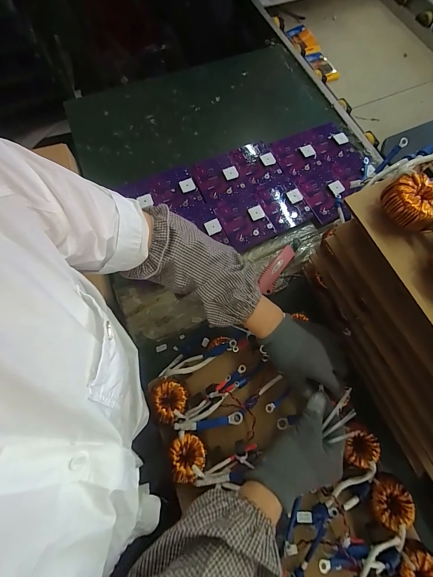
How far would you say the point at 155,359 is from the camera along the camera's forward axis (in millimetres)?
574

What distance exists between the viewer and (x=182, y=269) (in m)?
0.362

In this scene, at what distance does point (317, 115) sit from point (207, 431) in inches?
31.03

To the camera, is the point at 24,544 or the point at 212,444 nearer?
the point at 24,544

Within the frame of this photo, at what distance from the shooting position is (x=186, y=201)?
59.8 cm

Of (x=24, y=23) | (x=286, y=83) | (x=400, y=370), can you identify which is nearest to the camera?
(x=400, y=370)

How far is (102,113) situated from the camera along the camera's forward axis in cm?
71.4

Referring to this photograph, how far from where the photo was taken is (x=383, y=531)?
1.358 feet

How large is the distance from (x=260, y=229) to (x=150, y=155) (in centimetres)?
35.7

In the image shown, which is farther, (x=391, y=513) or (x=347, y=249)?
(x=391, y=513)

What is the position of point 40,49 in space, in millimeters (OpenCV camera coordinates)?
(-738, -1024, 1080)

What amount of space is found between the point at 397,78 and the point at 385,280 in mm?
951

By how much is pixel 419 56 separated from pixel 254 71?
2.268 feet

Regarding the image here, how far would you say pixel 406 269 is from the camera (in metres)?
0.267

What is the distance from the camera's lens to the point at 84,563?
0.223m

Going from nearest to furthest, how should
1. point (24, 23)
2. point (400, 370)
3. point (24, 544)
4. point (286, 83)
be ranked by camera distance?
point (24, 544) → point (400, 370) → point (286, 83) → point (24, 23)

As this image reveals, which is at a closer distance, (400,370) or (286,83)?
(400,370)

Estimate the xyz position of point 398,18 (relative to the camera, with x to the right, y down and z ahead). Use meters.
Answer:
(0.727, -1.081, 0.806)

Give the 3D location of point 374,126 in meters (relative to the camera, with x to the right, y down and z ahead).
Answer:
(0.524, -0.539, 0.743)

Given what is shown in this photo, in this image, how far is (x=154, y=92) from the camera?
710 mm

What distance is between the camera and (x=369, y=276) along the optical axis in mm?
332

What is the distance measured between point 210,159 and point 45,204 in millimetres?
482

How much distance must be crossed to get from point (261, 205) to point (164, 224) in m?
0.309
